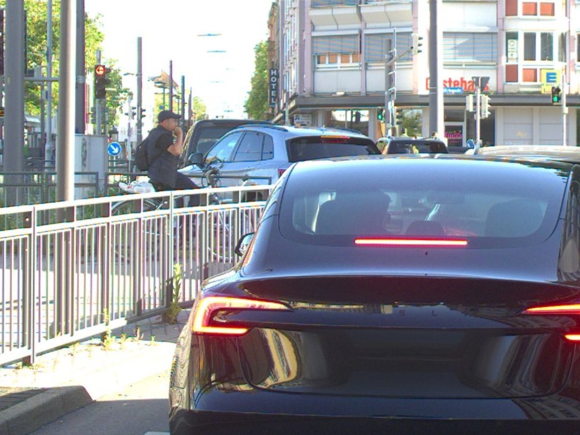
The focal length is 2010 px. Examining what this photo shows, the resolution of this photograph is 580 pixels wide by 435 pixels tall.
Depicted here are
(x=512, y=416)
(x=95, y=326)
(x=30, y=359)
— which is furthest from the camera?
(x=95, y=326)

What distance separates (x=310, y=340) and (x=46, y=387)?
4.56 metres

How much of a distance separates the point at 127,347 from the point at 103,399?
74.7 inches

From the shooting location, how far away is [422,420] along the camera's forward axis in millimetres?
6826

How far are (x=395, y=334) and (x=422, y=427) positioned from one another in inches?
13.1

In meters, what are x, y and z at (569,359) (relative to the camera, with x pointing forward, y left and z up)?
(6.72, -0.94, -0.47)

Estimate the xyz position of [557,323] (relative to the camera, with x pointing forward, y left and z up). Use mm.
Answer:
(6892, -917, -362)

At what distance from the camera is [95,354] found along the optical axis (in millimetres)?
12803

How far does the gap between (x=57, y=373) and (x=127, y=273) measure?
1651mm

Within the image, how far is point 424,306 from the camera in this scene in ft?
22.6

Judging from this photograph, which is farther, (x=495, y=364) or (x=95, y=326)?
(x=95, y=326)

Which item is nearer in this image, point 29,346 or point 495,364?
point 495,364

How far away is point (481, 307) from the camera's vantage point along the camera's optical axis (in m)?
6.86

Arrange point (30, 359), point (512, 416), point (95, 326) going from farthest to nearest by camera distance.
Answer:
point (95, 326), point (30, 359), point (512, 416)

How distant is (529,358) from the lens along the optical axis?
6.92 metres

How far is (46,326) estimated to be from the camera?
11756 mm

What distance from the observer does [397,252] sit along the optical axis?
7246mm

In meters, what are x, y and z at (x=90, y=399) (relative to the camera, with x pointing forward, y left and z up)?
(11.03, 1.09, -0.99)

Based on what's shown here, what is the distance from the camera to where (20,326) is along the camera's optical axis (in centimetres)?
1141

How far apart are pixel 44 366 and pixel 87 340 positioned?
0.69 metres

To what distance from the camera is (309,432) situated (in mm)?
6854

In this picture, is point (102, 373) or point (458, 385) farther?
point (102, 373)

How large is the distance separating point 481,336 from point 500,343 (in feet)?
0.49
